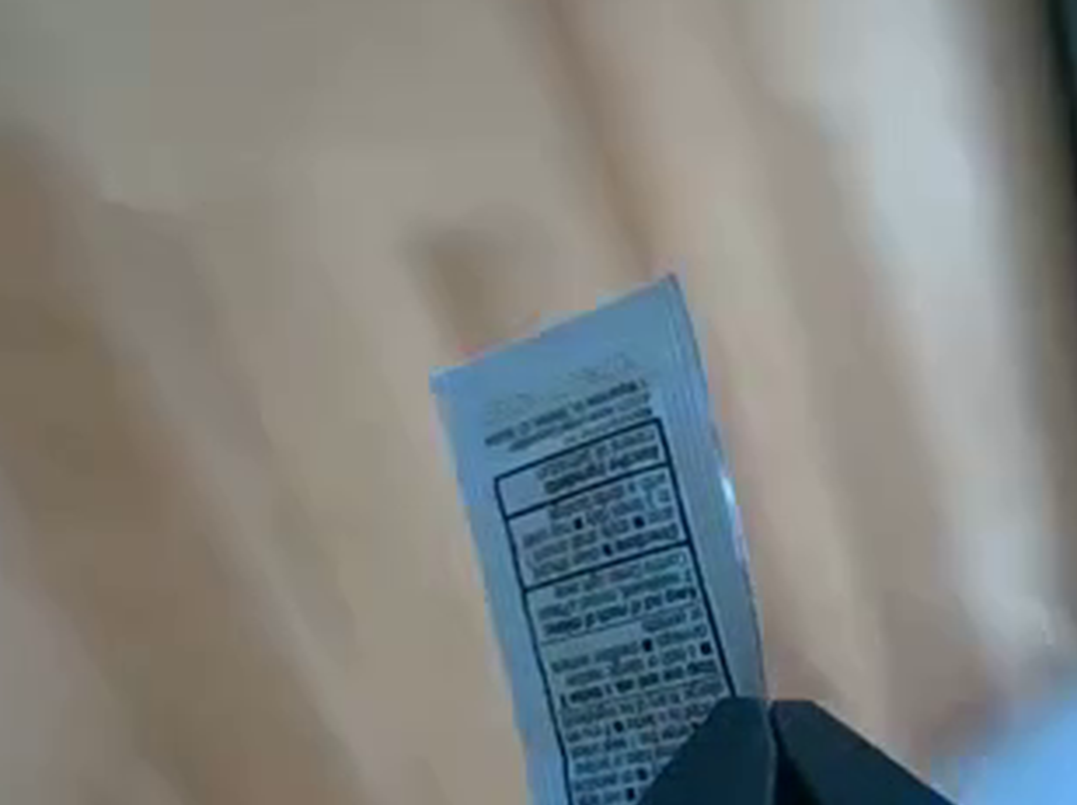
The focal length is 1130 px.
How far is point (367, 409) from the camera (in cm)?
23.7
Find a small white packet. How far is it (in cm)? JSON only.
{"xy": [576, 412], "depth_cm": 11.6}
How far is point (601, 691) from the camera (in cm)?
11.5
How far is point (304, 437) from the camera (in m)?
0.232
